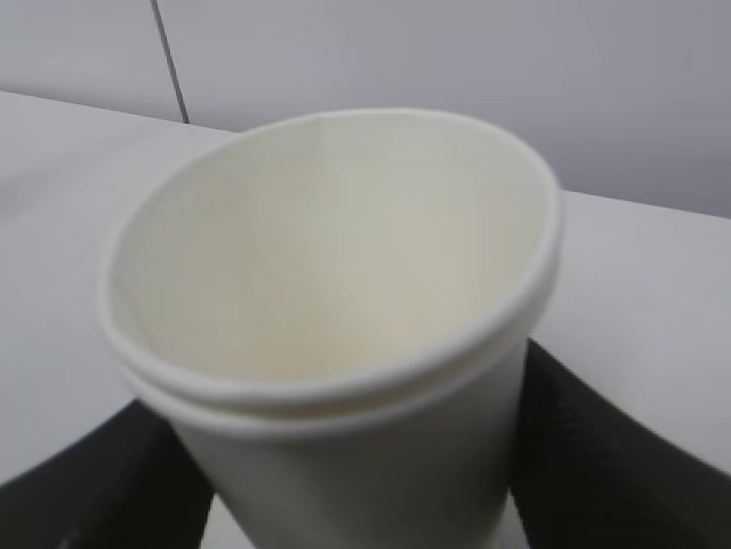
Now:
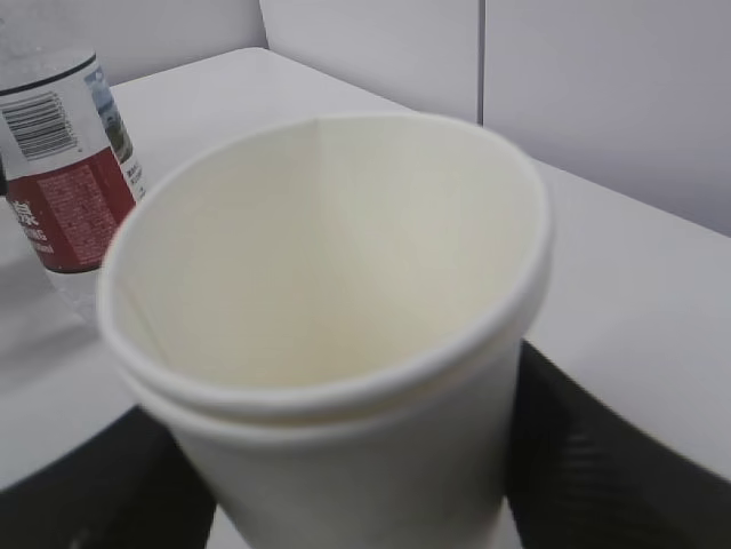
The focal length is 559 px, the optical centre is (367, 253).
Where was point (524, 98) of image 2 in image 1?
[228, 76]
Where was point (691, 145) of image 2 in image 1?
[377, 90]
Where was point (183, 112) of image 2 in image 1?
out of view
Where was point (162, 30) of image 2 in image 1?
out of view
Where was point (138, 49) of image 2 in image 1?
out of view
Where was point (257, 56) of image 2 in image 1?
out of view
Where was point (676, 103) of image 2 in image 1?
[354, 51]
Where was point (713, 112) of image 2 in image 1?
[384, 53]
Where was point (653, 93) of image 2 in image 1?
[334, 45]
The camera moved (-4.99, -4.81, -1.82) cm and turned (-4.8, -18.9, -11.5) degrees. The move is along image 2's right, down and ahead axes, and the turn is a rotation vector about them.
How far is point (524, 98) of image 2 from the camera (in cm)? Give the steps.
In image 1: (228, 76)
Lens distortion: small
With the camera's turn undone = (228, 76) rotated by (4.8, 18.9, 11.5) degrees = (456, 20)
Parallax in y = 20 - 98 = -78 px
Pixels from centre = 20 - 253 = -233 px
Depth = (focal length * move down - pixels from centre * move ahead) / parallax = (559 * (-4.81) - (-233) * (-1.82)) / (-78) = (-2688.79 - 424.06) / (-78) = -3112.85 / (-78) = 39.9 cm
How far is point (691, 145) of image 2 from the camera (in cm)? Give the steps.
In image 1: (377, 90)
Lens distortion: small
With the camera's turn undone = (377, 90) rotated by (4.8, 18.9, 11.5) degrees = (614, 49)
Parallax in y = 49 - 145 = -96 px
Pixels from centre = 49 - 253 = -204 px
Depth = (focal length * move down - pixels from centre * move ahead) / parallax = (559 * (-4.81) - (-204) * (-1.82)) / (-96) = (-2688.79 - 371.28) / (-96) = -3060.07 / (-96) = 31.9 cm
